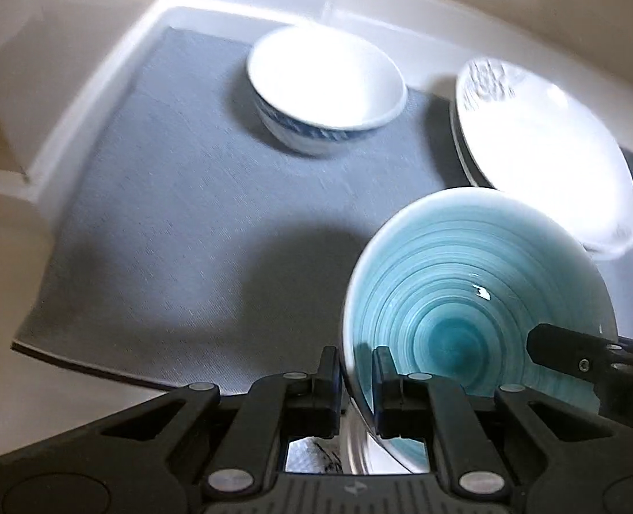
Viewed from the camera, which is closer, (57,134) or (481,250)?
(481,250)

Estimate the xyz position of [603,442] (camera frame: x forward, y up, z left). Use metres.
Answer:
(0.060, -0.034, -0.050)

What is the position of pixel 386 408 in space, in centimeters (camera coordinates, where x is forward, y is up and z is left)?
(10.2, -3.8, -1.7)

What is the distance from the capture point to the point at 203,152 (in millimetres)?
321

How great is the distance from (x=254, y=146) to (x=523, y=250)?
228 mm

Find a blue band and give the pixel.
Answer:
(306, 129)

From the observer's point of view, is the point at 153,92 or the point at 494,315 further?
the point at 153,92

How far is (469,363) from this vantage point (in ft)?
0.645

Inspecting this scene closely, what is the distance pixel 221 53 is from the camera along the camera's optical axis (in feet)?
1.190

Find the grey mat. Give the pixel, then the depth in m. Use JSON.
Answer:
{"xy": [186, 225], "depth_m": 0.292}

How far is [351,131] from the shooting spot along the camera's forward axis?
28.7 centimetres

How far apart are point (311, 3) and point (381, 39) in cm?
13.9

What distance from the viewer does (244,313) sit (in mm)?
273

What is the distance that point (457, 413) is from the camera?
8.2 centimetres

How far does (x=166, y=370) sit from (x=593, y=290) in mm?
235

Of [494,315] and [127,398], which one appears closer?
[494,315]

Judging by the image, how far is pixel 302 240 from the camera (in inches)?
12.04

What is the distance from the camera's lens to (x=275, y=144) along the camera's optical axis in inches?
13.39

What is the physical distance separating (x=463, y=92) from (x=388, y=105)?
93mm
